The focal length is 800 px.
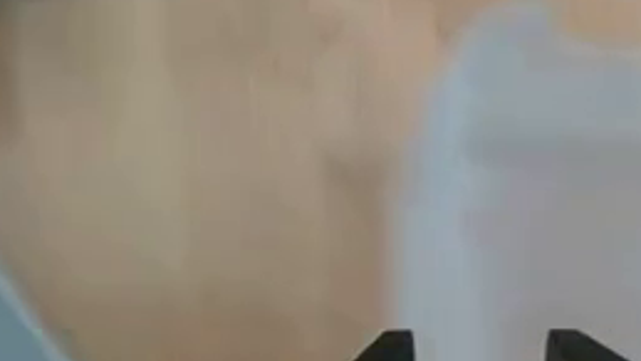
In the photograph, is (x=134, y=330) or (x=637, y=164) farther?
(x=637, y=164)

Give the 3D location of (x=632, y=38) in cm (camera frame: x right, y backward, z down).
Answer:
(11.8, -29.3, -5.4)

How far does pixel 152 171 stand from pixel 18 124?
42 mm

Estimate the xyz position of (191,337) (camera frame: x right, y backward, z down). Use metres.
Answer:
(-0.040, -0.252, 0.049)

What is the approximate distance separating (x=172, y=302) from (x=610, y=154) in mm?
162

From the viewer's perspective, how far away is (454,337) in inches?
10.30

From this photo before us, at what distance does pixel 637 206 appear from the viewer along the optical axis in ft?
0.92

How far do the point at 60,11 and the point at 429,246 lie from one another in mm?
140

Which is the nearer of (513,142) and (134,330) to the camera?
(134,330)

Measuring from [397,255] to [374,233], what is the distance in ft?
0.04

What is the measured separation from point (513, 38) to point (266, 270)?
121mm

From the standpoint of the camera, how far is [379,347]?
0.10 meters

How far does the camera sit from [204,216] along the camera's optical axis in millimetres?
259

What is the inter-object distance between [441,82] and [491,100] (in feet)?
0.06

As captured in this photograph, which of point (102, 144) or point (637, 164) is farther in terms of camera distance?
point (637, 164)

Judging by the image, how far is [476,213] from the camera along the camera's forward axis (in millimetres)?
271

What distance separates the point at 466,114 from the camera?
0.28 m

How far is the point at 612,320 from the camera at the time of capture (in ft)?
0.89

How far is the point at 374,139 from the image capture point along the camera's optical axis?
27.2cm

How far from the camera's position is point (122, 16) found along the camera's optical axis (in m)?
0.27

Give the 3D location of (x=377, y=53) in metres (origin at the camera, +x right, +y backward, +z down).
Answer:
(0.020, -0.277, -0.043)
